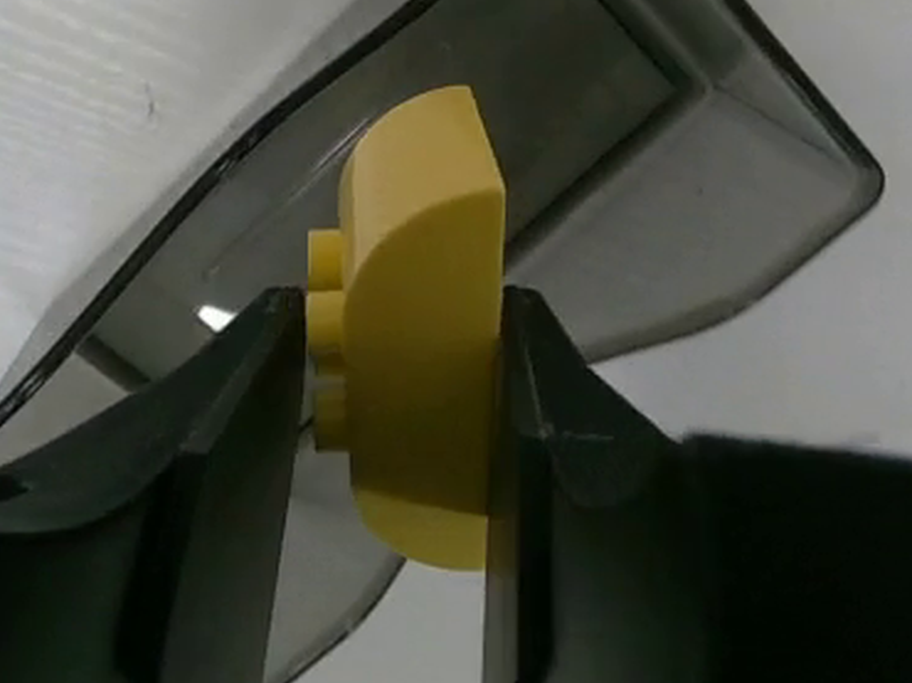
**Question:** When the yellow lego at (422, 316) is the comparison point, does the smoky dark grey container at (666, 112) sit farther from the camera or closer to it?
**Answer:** farther

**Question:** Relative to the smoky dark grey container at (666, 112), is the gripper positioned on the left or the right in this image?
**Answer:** left

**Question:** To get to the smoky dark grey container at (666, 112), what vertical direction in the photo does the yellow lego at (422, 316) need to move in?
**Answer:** up

